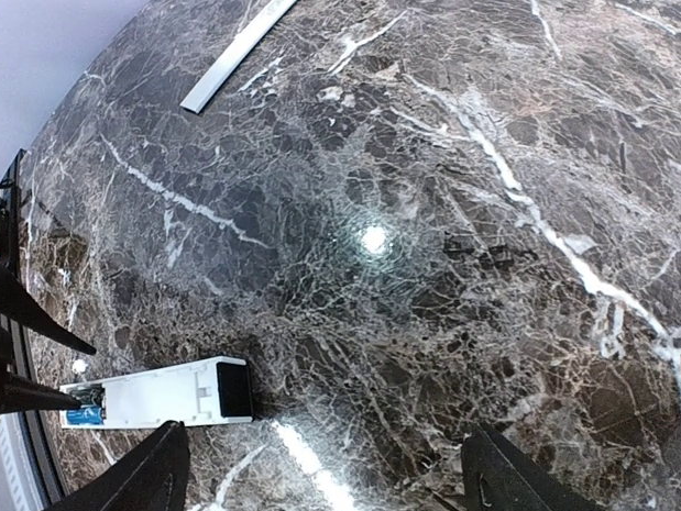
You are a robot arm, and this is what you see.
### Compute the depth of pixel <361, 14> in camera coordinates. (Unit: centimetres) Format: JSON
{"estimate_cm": 22.7}

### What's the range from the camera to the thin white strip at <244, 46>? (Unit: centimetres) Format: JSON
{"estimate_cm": 26.2}

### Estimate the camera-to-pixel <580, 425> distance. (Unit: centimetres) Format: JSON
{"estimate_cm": 11.0}

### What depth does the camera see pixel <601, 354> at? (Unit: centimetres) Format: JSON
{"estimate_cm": 11.6}

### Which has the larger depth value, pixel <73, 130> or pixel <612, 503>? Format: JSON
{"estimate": "pixel <73, 130>"}

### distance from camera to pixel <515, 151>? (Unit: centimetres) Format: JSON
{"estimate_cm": 15.5}

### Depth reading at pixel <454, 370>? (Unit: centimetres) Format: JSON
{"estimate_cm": 13.6}

